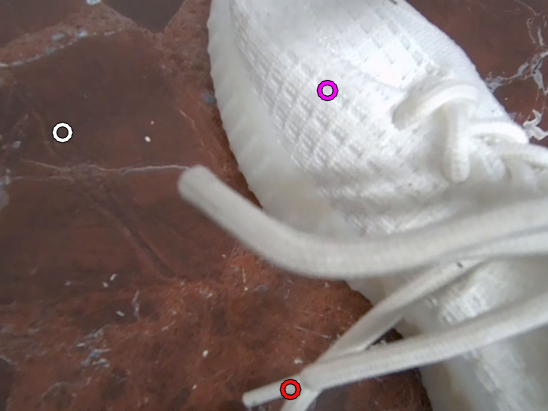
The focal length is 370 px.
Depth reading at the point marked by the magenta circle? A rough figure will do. It's 4 inches away.
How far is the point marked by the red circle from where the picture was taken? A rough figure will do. I'd say 4 inches.
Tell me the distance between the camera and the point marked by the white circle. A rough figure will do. Close to 5 inches.
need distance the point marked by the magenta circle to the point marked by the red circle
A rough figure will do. Best guess: 3 inches.
